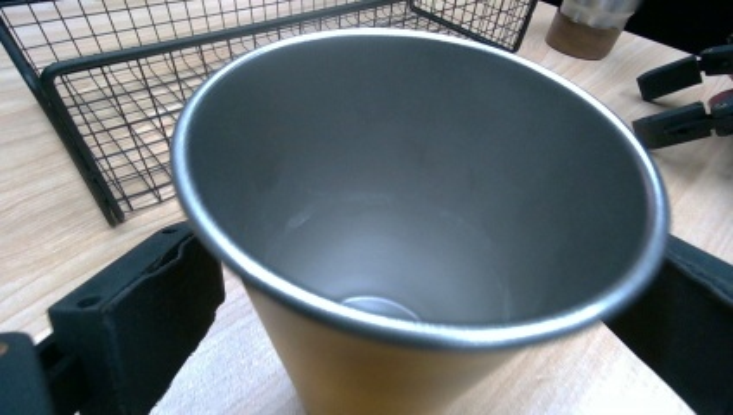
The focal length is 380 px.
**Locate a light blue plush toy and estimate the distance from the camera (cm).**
This image doesn't seem to have a light blue plush toy in it.

**Point to any cup, then give the depth in cm.**
415,199, 12.2 cm

